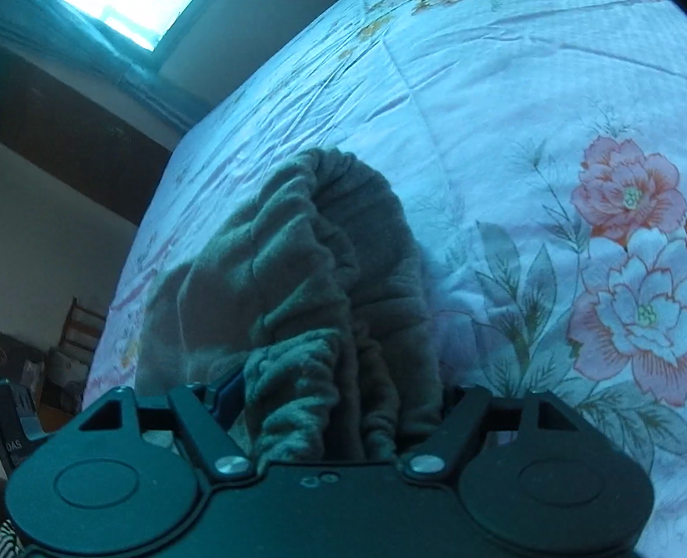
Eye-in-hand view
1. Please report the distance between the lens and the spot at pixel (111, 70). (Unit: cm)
109.8 centimeters
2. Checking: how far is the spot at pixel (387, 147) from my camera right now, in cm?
22.5 centimeters
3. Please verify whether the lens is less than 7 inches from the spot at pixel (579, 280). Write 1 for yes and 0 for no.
1
